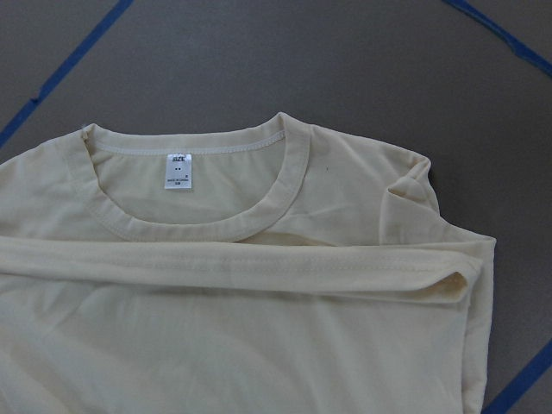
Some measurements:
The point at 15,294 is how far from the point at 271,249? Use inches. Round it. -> 8 inches.
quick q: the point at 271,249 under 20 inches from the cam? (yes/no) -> Yes.
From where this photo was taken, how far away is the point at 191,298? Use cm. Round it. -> 28 centimeters.
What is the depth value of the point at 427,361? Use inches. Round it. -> 10 inches.
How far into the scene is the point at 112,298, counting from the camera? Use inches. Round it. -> 11 inches.
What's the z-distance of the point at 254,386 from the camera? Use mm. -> 266 millimeters.
